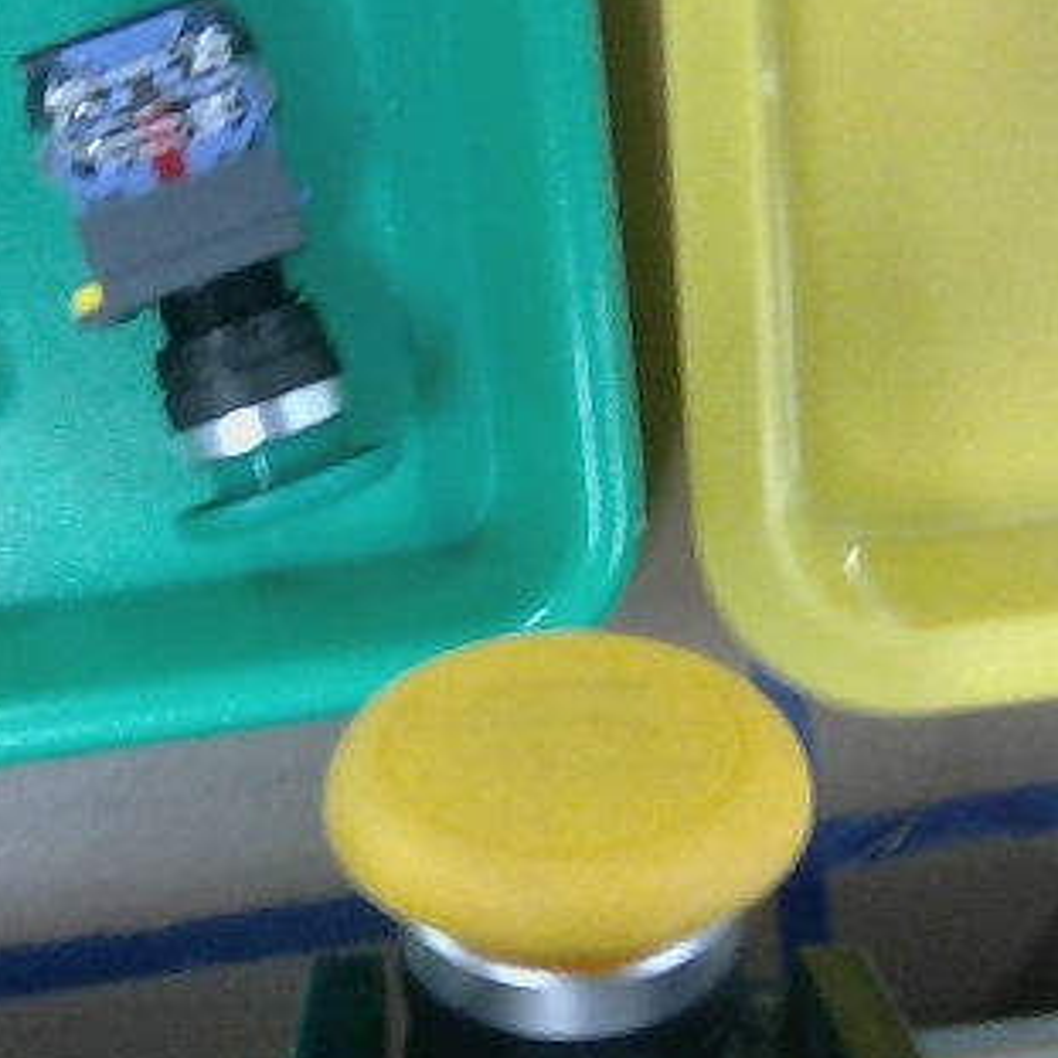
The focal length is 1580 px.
**How wide do my fingers need to spread to hold the yellow button near (566, 801)? In centimeters, please. A rough figure will do. Tell me briefly.**
The yellow button near (566, 801) is approximately 4 cm in width.

